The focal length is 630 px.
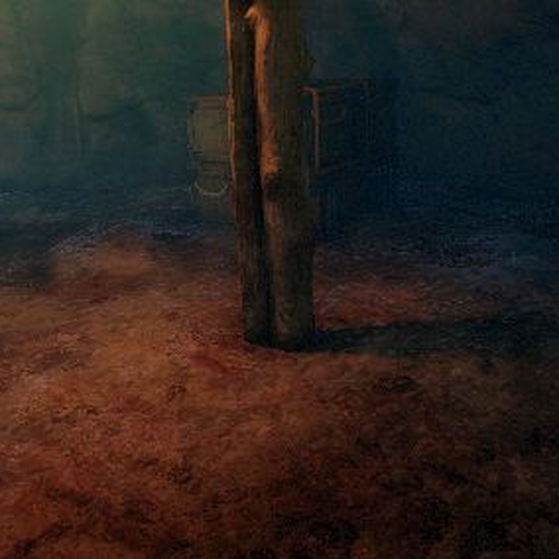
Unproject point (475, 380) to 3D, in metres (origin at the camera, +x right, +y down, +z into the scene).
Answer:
(1.27, 0.68, 4.41)

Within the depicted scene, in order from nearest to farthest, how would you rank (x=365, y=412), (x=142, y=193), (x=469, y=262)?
(x=365, y=412), (x=469, y=262), (x=142, y=193)

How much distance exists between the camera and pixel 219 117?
8230 millimetres

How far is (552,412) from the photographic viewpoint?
4.11 m

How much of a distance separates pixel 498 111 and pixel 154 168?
607 centimetres

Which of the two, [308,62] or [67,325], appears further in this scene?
[67,325]

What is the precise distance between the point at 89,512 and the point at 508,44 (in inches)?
337

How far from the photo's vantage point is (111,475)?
3.44 m

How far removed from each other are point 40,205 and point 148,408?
7.70 m

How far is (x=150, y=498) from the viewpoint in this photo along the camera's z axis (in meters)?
3.25

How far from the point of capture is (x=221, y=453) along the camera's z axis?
143 inches

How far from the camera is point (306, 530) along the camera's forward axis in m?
3.08

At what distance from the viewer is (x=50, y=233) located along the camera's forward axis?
8958 millimetres

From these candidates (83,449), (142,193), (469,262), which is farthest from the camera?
(142,193)

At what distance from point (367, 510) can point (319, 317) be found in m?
2.52

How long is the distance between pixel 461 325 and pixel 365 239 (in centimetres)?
268

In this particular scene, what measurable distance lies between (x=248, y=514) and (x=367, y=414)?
1.16 meters

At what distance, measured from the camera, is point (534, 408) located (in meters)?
4.14

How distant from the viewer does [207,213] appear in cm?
889

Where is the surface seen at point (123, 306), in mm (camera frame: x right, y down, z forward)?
(-1500, 258, 5808)

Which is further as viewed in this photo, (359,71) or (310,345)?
(359,71)

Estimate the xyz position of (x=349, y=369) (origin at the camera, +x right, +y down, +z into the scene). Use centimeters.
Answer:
(47, 65, 462)

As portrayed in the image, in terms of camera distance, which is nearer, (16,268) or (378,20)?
(16,268)
